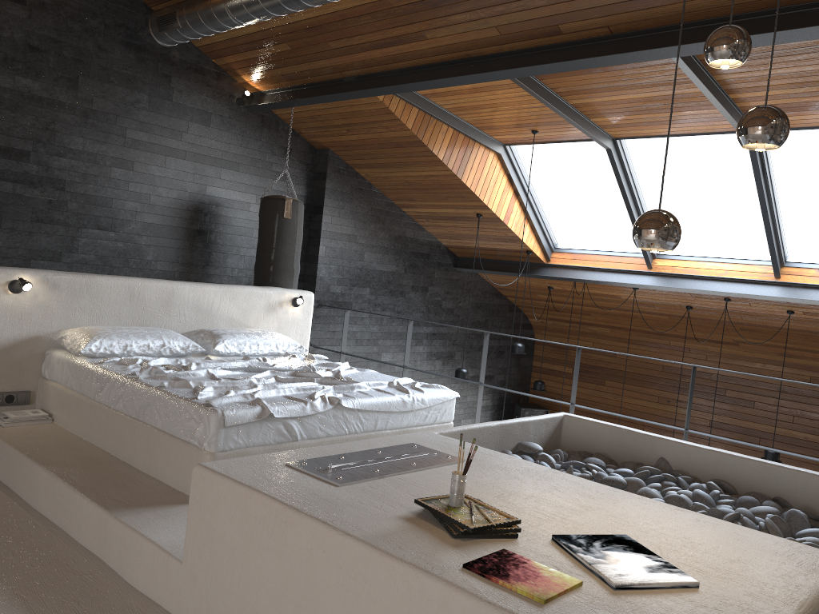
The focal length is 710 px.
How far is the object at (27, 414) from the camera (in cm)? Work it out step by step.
Opposite edges: (2, 416), (48, 413)
Actual span ~ 27.6 cm
Span in the image = sqrt((48 - 2)**2 + (416 - 413)**2) = 46 px
Distance from the camera = focal length * actual span / span in the image = 710 * 27.6 / 46 = 426.0 cm
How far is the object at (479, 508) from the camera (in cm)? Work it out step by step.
Opposite edges: (437, 519), (520, 520)
Actual span ~ 25.8 cm
Span in the image = sqrt((520 - 437)**2 + (520 - 519)**2) = 83 px
Distance from the camera = focal length * actual span / span in the image = 710 * 25.8 / 83 = 220.7 cm
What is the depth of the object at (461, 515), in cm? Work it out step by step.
Opposite edges: (415, 500), (520, 522)
Actual span ~ 33.7 cm
Span in the image = sqrt((520 - 415)**2 + (522 - 500)**2) = 107 px
Distance from the camera = focal length * actual span / span in the image = 710 * 33.7 / 107 = 223.6 cm
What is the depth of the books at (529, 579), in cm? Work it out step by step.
Opposite edges: (463, 565), (581, 584)
Actual span ~ 31.3 cm
Span in the image = sqrt((581 - 463)**2 + (584 - 565)**2) = 120 px
Distance from the camera = focal length * actual span / span in the image = 710 * 31.3 / 120 = 185.2 cm
